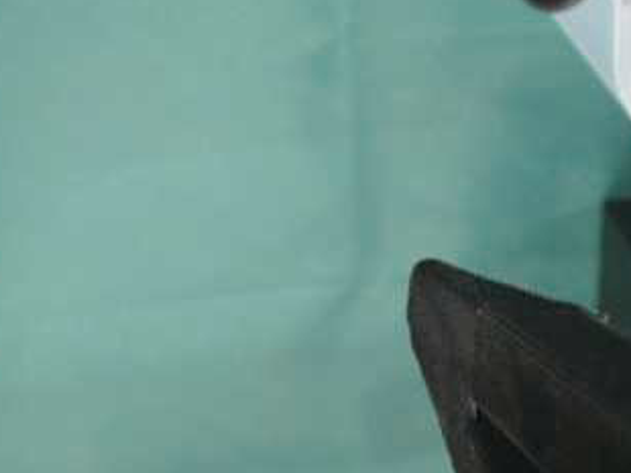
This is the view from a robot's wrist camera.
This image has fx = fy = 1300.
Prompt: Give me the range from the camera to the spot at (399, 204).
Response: ~44.9 cm.

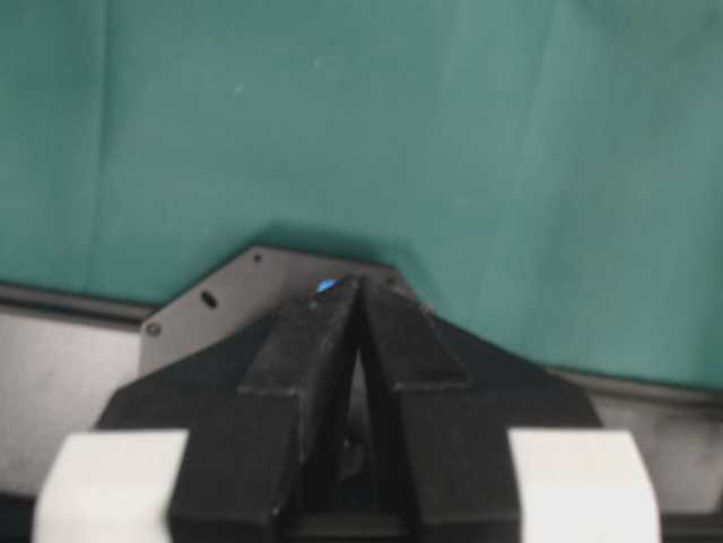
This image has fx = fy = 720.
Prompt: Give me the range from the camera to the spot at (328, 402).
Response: ~12.7 cm.

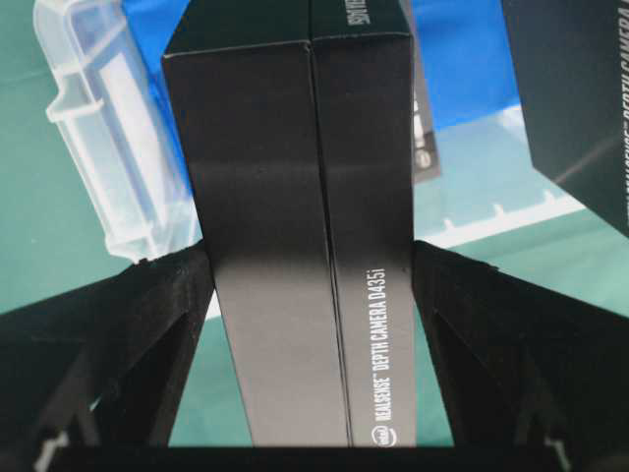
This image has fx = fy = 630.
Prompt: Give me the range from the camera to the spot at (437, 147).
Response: ~42.7 cm.

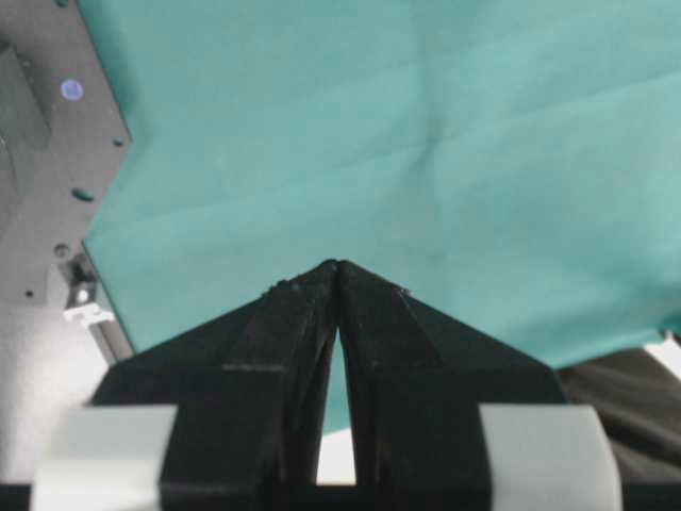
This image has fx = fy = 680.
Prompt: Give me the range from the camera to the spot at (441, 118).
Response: ~45.4 cm.

